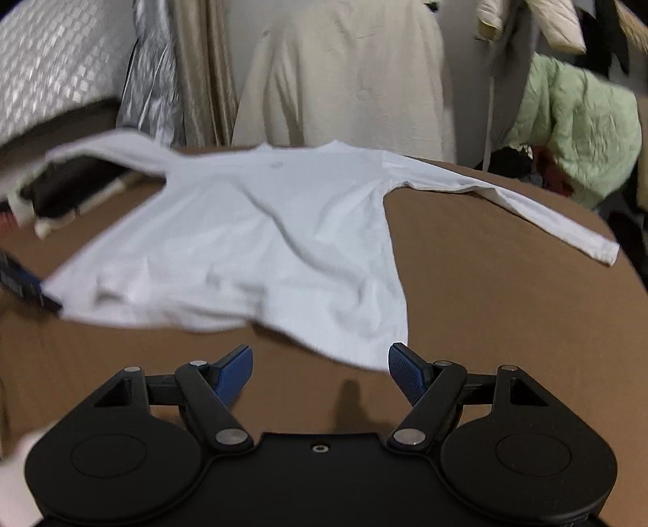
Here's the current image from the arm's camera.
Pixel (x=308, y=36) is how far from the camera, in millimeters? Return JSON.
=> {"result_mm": 788}
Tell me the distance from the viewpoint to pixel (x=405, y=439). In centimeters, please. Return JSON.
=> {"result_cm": 5.5}
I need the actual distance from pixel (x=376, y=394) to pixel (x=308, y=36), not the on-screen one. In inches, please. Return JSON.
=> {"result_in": 42.2}
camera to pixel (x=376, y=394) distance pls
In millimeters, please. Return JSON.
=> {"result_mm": 184}
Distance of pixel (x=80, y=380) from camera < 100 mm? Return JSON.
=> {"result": false}
